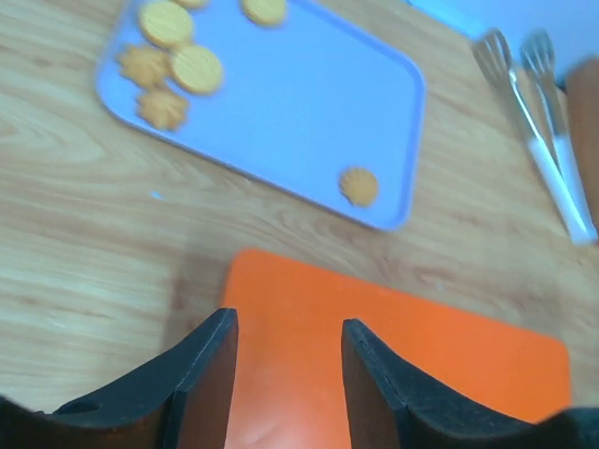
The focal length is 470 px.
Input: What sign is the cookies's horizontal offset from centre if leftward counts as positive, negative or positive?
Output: positive
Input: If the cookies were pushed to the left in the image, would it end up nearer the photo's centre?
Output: no
